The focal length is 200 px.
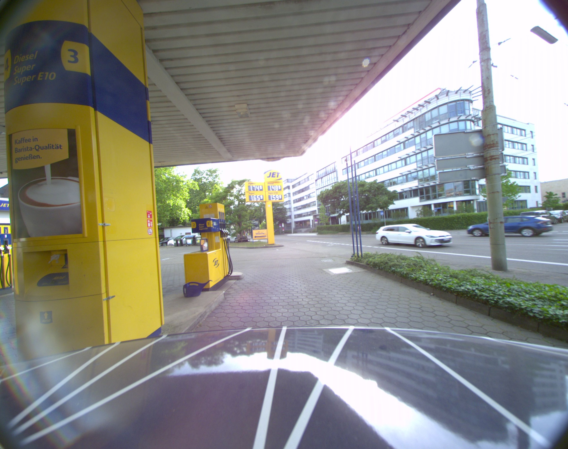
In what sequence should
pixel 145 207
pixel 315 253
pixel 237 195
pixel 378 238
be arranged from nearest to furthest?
pixel 145 207 → pixel 315 253 → pixel 378 238 → pixel 237 195

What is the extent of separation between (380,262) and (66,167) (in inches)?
305

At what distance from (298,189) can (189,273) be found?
76060 mm

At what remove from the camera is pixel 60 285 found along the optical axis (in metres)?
1.97

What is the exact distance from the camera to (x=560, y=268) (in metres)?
6.60

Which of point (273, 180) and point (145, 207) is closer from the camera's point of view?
point (145, 207)

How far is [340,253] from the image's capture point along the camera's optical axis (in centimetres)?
1356

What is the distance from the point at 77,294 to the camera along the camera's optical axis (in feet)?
5.88

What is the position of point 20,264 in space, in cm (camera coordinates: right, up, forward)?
(-229, -33, 173)

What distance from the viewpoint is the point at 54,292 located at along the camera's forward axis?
5.85 ft

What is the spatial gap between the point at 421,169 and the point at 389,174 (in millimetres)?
6278

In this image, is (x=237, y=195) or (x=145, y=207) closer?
(x=145, y=207)

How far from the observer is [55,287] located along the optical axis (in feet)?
6.48

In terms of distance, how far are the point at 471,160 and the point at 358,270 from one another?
4915 millimetres

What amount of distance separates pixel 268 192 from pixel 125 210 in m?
18.8

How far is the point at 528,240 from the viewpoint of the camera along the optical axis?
1281 centimetres

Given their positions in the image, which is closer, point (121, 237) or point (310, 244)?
point (121, 237)

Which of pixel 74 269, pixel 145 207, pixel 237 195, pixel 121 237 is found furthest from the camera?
pixel 237 195

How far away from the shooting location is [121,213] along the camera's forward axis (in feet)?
7.44

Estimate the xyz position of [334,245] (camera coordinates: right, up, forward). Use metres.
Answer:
(4.75, -1.79, 19.11)

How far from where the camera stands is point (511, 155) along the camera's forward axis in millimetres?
41233

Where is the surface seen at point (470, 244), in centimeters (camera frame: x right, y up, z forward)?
(1202, -117, 1295)

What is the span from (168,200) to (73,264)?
1474 inches
